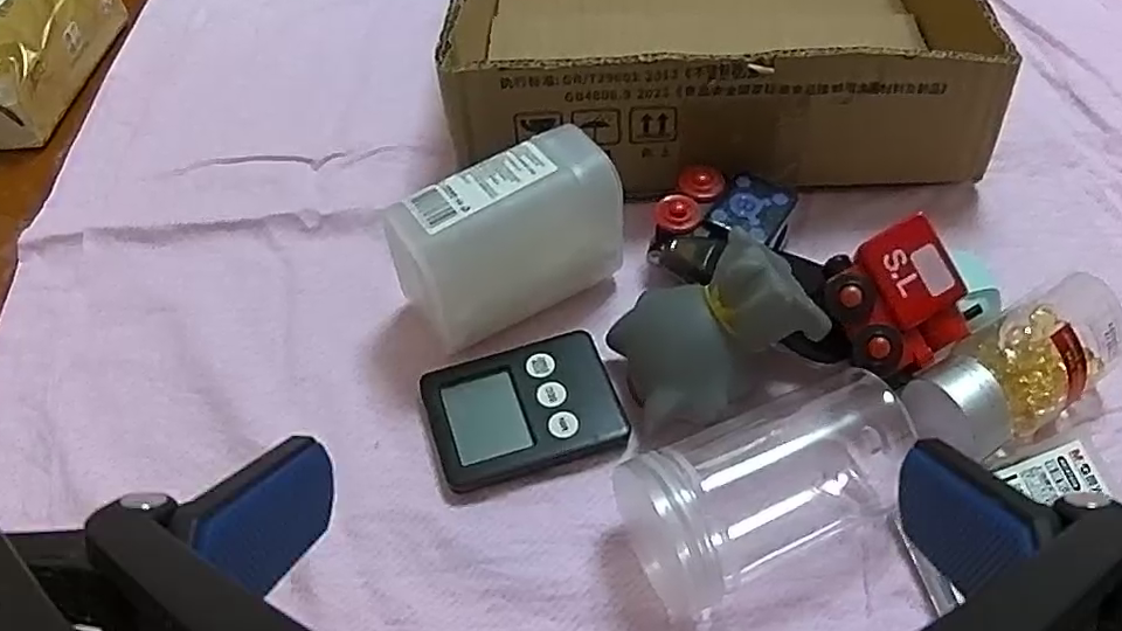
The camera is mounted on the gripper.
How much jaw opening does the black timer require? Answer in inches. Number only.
2.7
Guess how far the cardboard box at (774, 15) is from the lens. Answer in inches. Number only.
19.0
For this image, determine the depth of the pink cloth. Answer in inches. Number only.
13.9
